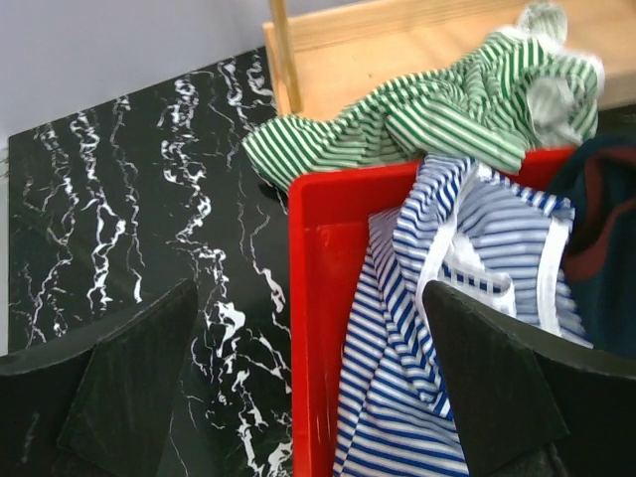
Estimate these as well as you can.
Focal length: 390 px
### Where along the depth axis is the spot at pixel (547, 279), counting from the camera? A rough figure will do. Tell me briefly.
Relative to the camera, the spot at pixel (547, 279) sits at a depth of 28 centimetres.

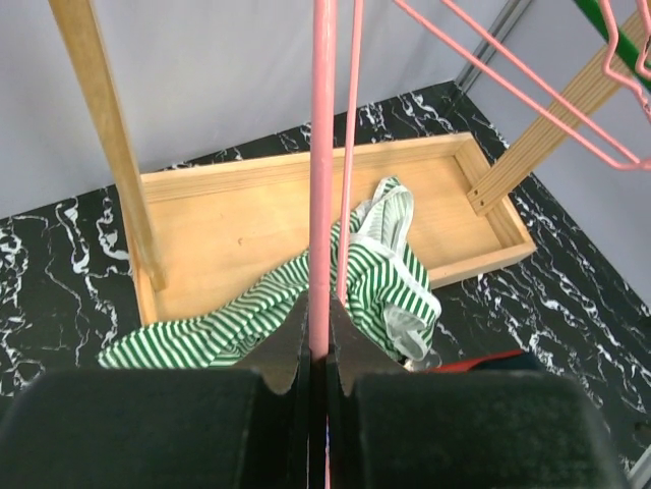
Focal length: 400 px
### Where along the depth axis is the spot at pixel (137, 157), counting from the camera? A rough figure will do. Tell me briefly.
Relative to the camera, the spot at pixel (137, 157) sits at a depth of 53 centimetres.

